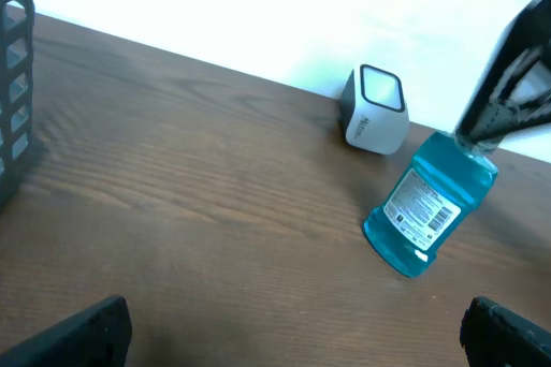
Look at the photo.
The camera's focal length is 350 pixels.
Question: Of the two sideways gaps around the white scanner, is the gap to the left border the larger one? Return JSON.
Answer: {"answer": "yes"}

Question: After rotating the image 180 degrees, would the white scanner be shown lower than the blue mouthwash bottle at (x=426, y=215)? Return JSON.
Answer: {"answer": "yes"}

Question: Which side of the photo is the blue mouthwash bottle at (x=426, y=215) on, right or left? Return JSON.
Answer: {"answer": "right"}

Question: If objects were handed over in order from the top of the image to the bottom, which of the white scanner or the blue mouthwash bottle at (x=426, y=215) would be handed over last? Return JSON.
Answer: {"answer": "the blue mouthwash bottle"}

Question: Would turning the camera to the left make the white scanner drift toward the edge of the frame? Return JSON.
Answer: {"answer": "yes"}

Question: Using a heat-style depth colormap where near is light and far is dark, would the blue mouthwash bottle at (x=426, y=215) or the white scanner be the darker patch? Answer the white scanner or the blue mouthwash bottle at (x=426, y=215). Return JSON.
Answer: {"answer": "the white scanner"}

